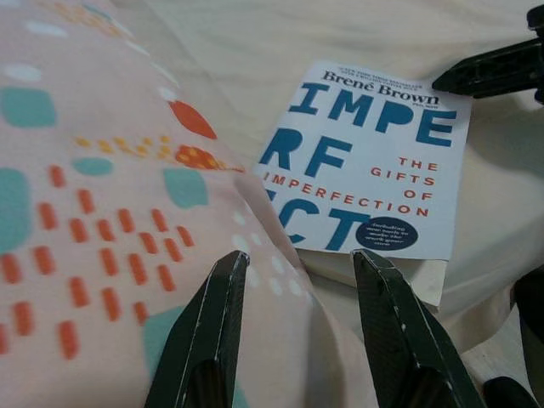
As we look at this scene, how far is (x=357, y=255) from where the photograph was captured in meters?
0.107

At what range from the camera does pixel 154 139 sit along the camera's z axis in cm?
14.2

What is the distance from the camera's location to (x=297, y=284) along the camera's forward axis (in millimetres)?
132

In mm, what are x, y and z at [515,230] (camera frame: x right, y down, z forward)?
(155, 17, 222)

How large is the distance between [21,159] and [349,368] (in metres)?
0.125

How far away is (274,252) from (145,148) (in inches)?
2.56

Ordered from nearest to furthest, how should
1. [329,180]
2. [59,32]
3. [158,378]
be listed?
[158,378] → [59,32] → [329,180]

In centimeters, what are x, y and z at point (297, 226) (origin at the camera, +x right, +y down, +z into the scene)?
(1.4, 1.3, 20.6)

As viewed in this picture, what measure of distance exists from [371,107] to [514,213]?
12.3 centimetres

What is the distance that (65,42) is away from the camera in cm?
16.5

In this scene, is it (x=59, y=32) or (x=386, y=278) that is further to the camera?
(x=59, y=32)

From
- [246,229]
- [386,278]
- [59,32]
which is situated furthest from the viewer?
[59,32]

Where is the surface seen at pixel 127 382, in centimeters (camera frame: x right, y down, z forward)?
(-3.4, 4.1, 7.9)

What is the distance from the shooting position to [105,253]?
0.097m

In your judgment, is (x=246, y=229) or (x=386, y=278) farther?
(x=246, y=229)

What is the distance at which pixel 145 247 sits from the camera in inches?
4.10

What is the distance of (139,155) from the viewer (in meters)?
0.129

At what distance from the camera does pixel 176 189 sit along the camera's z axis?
12.5 cm

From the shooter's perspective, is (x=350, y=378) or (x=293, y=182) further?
(x=293, y=182)

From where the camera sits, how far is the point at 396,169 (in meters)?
0.228

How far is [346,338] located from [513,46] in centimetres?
24.3

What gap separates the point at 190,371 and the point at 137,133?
102mm

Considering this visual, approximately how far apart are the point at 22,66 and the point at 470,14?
0.398 meters
